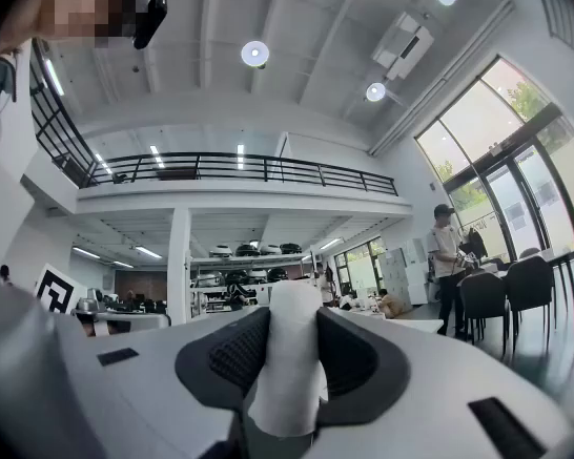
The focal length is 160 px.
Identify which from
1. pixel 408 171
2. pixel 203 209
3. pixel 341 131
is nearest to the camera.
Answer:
pixel 203 209

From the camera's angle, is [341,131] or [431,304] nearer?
[431,304]

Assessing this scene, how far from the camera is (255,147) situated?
5640mm

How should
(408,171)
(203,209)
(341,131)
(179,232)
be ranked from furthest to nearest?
1. (341,131)
2. (408,171)
3. (203,209)
4. (179,232)

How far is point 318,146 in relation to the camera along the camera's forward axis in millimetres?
3975

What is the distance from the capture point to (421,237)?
332.2 centimetres

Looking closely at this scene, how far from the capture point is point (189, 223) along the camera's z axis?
91.38 inches

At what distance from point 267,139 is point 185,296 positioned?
5465 millimetres

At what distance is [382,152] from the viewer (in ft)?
14.45

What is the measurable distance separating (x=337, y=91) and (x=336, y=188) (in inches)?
125.93

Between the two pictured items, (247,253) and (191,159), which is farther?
(191,159)

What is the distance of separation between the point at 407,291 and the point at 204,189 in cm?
499.6

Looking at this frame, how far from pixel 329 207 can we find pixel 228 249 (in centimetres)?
190.8

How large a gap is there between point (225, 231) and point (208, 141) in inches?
147.79

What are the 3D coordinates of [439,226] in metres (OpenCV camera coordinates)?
(1.763, -0.039, 1.383)

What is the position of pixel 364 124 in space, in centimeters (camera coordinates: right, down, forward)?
(255.2, -355.4, 440.8)

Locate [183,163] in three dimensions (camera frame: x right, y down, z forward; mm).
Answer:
(-2094, -1326, 2777)

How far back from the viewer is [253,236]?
4.44m

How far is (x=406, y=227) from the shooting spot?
375.2 centimetres

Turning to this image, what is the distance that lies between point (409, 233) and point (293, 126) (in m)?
4.30

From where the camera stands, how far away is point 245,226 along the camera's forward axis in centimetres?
380.2

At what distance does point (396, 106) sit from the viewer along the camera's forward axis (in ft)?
11.02

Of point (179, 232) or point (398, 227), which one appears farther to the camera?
point (398, 227)
